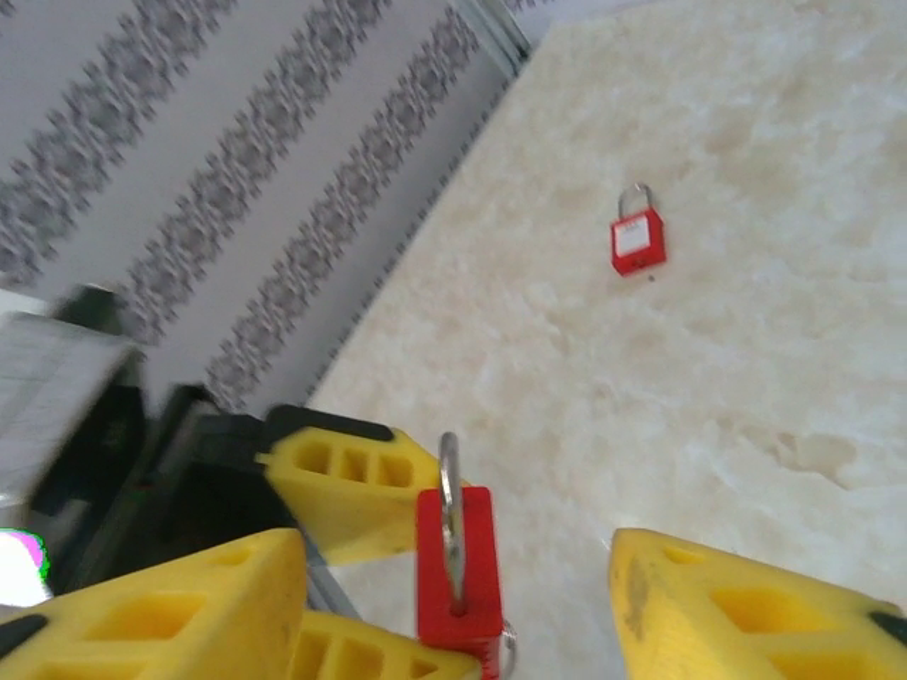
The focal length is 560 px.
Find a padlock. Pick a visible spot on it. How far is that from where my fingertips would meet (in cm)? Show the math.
Where the fingertips would meet: at (457, 556), depth ≈ 9.3 cm
Padlock: at (458, 580), depth ≈ 12.9 cm
Ahead = object depth - fingertip depth = 12.9 - 9.3 = 3.6 cm
Right of the fingertips ≈ 0.0 cm
Down from the fingertips ≈ 1.9 cm
Total distance = √(ahead² + right² + down²) = √(3.6² + 0.0² + 1.9²) = 4.1 cm
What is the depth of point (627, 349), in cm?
42.8
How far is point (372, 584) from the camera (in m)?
0.483
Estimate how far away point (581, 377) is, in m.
0.442
